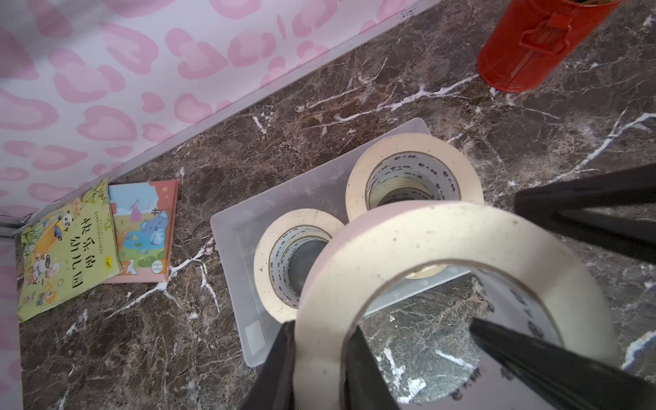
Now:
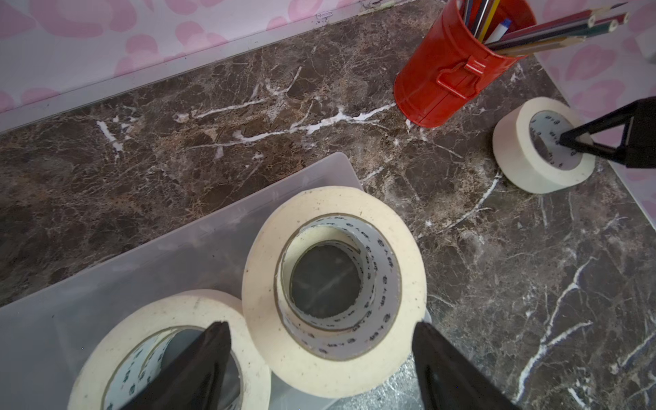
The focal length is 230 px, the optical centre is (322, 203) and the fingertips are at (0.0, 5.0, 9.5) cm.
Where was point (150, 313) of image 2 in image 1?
[291, 216]
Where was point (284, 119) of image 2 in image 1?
[372, 101]
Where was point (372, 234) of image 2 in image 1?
[438, 168]
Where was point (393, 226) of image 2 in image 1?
[456, 160]
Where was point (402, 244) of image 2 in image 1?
[463, 173]
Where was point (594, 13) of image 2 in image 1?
out of view
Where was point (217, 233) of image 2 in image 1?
[323, 186]
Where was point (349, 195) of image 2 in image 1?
[420, 139]
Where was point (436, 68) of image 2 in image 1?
[519, 32]
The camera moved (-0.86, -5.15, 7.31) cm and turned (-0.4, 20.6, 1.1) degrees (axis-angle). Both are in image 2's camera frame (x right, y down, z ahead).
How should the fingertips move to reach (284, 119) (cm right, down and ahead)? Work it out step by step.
In image 1: (372, 101)
Lens distortion: small, but non-square pixels can throw off triangulation
Depth ~ 27.1 cm
Right of the camera ~ -4.5 cm
Down from the camera ~ -9.3 cm
Offset = (right, down, depth) - fingertips = (-4.5, -9.3, 27.1) - (0.0, 5.0, 9.5) = (-4.5, -14.3, 17.6) cm
Between the fingers? no
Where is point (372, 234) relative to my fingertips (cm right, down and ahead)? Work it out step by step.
In image 1: (438, 168)
Lens distortion: small, but non-square pixels can throw off triangulation
Depth ~ 15.6 cm
Right of the camera = (x - centre x) * depth / focal length = (372 - 322) * 15.6 / 230 = 3.4 cm
Down from the camera = (y - centre y) * depth / focal length = (234 - 203) * 15.6 / 230 = 2.1 cm
Offset = (right, down, depth) - fingertips = (3.4, 2.1, 15.6) - (0.0, 5.0, 9.5) = (3.4, -2.9, 6.1) cm
Between the fingers? no
